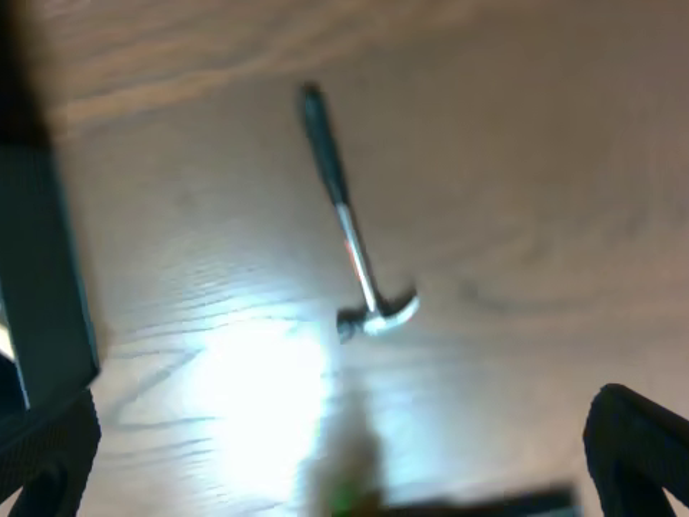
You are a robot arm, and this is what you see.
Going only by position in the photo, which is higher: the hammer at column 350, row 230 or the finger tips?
the hammer at column 350, row 230

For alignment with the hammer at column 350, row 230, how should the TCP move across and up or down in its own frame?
right: 2 centimeters / down: 5 centimeters

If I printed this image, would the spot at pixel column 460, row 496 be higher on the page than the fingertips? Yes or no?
no

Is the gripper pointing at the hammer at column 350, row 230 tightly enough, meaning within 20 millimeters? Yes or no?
no

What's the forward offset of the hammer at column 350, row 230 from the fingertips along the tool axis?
25 centimeters

